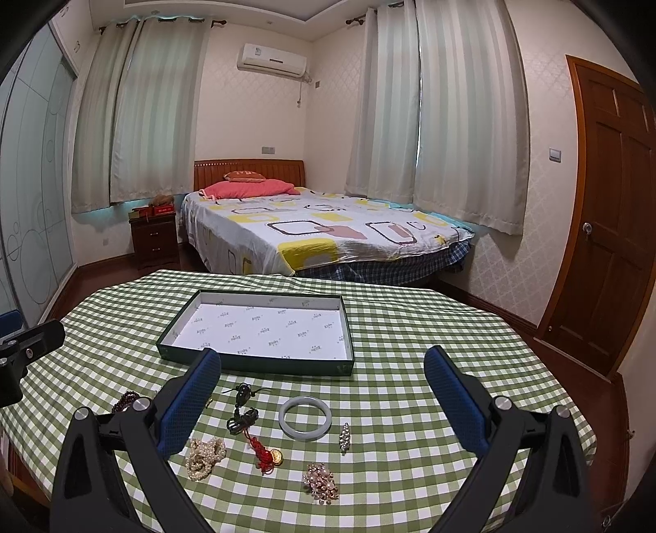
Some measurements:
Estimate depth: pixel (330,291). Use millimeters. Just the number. 688
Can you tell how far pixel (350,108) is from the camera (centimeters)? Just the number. 214.2
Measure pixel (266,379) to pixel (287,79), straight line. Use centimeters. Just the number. 332.0
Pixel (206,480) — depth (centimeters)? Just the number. 19.1
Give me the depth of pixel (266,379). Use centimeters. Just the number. 35.8
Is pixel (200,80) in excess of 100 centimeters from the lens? yes
